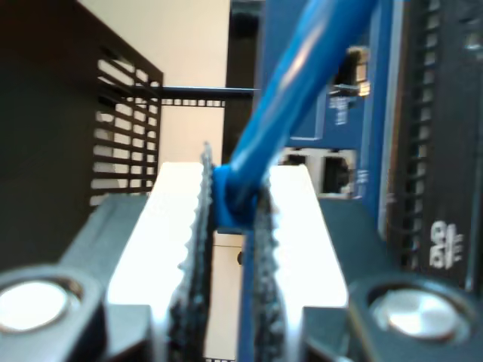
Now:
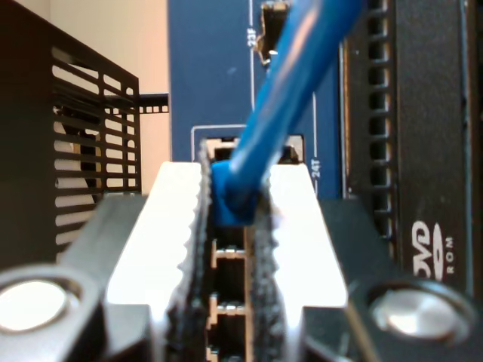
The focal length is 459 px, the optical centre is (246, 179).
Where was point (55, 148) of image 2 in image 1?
[95, 135]
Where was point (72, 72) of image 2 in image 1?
[113, 66]
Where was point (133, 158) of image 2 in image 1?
[152, 148]
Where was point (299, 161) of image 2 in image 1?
[348, 170]
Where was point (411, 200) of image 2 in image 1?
[433, 205]
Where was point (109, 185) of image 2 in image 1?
[132, 171]
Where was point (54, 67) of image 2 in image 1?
[100, 61]
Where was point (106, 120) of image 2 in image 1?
[134, 111]
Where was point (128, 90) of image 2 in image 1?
[154, 83]
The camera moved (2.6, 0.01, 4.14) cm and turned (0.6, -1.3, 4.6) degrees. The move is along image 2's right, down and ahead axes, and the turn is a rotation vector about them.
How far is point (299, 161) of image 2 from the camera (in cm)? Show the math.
Same point in image 1: (348, 170)
Lens distortion: small
Corrected for the turn = (348, 170) rotated by (-0.6, 1.3, -4.6) degrees = (358, 166)
Shift in x = 358 - 299 = 59 px
Pixels from centre = 358 - 246 = 112 px
Depth = (focal length * move right - pixels from centre * move ahead) / shift = (459 * 2.6 - 112 * 4.14) / 59 = (1193.4 - 463.68) / 59 = 729.72 / 59 = 12.4 cm
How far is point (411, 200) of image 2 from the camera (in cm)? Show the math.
Same point in image 1: (433, 205)
Lens distortion: small
Corrected for the turn = (433, 205) rotated by (-0.6, 1.3, -4.6) degrees = (447, 194)
Shift in x = 447 - 411 = 36 px
Pixels from centre = 447 - 246 = 201 px
Depth = (focal length * move right - pixels from centre * move ahead) / shift = (459 * 2.6 - 201 * 4.14) / 36 = (1193.4 - 832.14) / 36 = 361.26 / 36 = 10.0 cm
